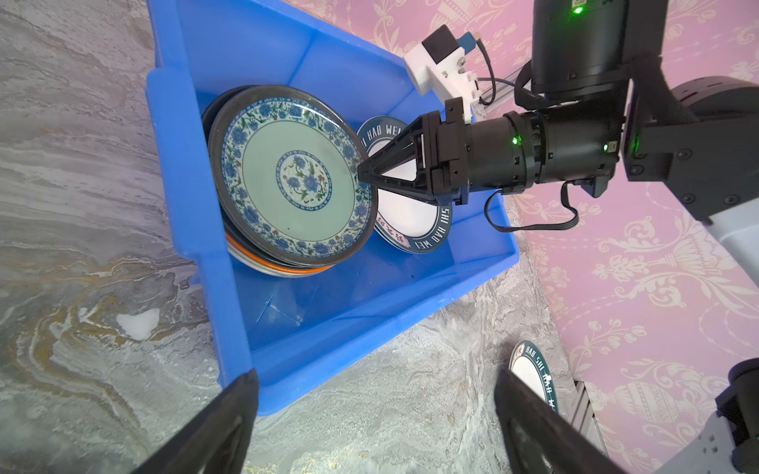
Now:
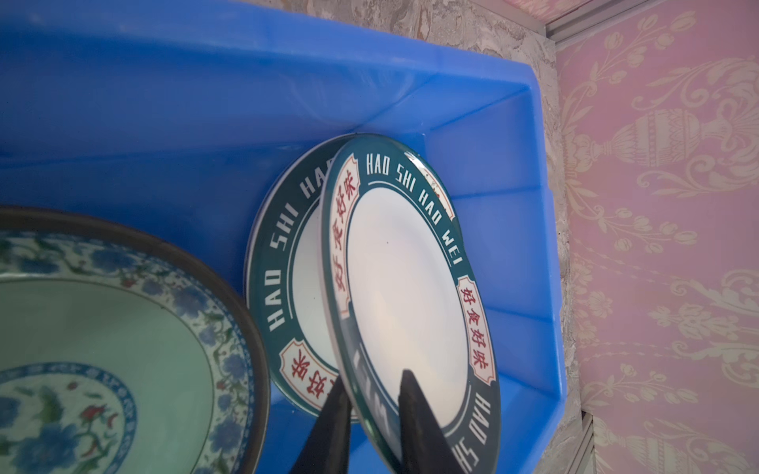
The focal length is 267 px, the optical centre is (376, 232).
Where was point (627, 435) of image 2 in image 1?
[613, 389]
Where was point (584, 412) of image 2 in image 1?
[576, 381]
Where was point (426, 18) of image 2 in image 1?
hidden
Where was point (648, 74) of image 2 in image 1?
hidden
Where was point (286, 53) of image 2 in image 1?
[381, 57]
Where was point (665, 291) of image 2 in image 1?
[596, 251]
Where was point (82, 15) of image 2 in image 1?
[348, 40]
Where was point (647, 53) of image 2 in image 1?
hidden
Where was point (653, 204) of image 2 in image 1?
[569, 193]
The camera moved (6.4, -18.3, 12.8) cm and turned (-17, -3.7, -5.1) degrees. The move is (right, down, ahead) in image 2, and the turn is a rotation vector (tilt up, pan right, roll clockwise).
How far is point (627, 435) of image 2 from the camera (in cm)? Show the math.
Match in image 1: (613, 389)
Lens distortion: small, but non-square pixels can throw off triangulation
Depth ~ 54.1 cm
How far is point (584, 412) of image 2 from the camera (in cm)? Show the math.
Match in image 1: (576, 381)
Lens distortion: small, but non-square pixels can throw off triangulation
Depth ~ 58.8 cm
